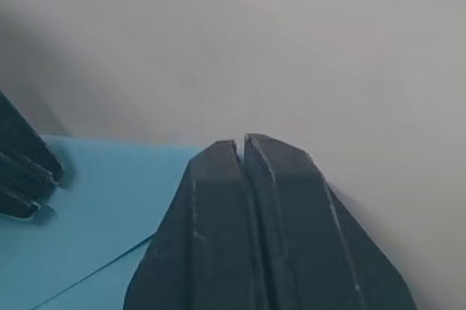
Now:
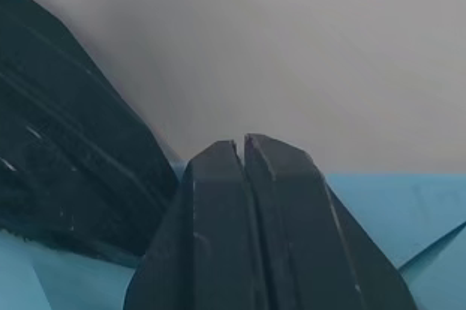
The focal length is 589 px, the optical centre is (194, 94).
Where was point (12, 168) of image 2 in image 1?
moved
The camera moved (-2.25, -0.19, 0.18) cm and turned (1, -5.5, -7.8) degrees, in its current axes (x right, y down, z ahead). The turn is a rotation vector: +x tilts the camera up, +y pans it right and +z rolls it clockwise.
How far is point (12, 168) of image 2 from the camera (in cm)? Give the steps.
Same point in image 1: it moved, so can't triangulate
Depth by eye ~ 8.4 cm
